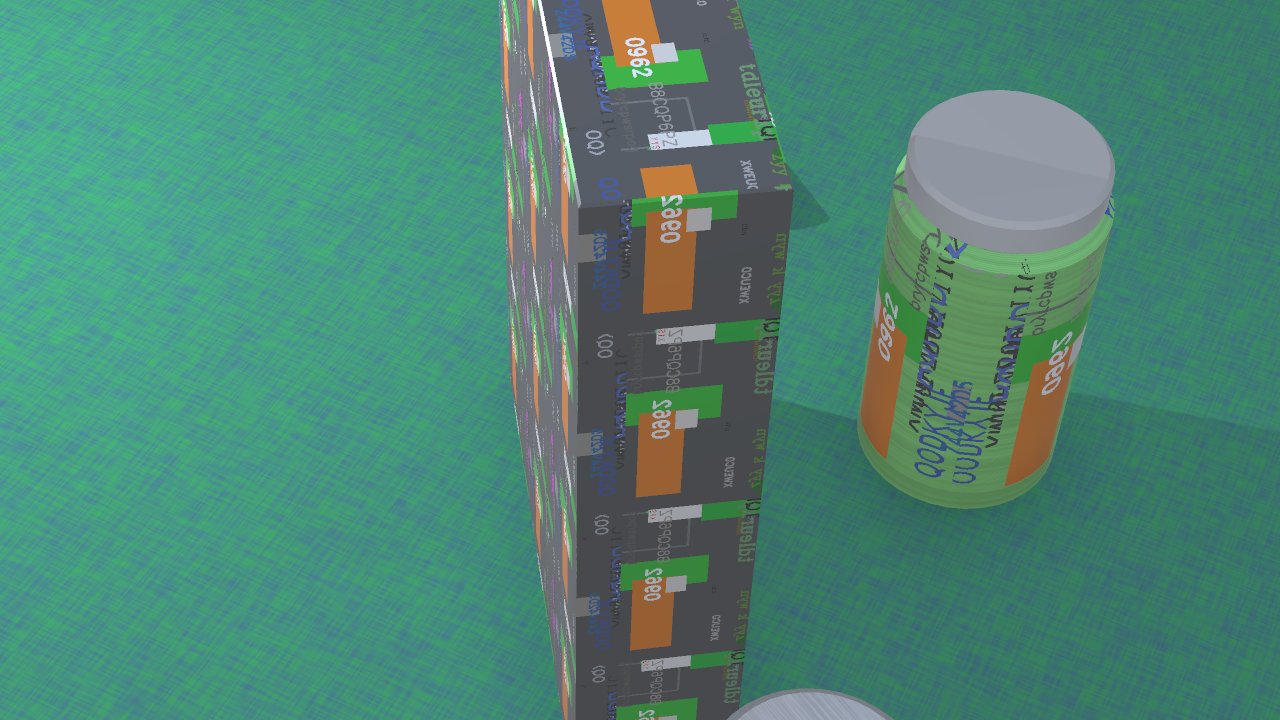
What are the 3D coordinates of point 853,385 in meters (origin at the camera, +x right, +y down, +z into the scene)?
(0.086, 0.010, 0.872)

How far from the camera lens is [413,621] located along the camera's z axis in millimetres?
788

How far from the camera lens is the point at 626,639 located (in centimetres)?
67.2

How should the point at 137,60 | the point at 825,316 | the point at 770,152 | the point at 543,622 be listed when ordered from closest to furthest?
the point at 770,152
the point at 543,622
the point at 825,316
the point at 137,60

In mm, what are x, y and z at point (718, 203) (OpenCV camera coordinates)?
(20, -39, 538)

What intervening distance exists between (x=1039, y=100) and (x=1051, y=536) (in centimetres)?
17.1

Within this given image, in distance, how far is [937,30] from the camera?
1.028 m

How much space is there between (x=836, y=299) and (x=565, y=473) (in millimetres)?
285

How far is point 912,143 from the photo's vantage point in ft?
2.441

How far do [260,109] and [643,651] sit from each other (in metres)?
0.402

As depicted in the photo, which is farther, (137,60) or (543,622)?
(137,60)

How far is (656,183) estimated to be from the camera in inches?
21.17

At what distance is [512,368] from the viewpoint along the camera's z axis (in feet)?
2.783

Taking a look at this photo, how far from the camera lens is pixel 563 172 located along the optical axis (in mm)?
562

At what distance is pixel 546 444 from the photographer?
710mm

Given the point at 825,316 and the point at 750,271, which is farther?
the point at 825,316

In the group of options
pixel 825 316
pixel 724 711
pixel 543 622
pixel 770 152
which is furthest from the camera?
pixel 825 316

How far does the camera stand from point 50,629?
2.565 ft

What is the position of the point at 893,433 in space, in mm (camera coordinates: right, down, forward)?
(95, 28, 811)

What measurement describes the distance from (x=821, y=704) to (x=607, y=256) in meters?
0.160

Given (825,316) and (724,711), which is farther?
(825,316)

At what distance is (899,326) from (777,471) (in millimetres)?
95

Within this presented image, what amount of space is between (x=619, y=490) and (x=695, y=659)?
0.093m
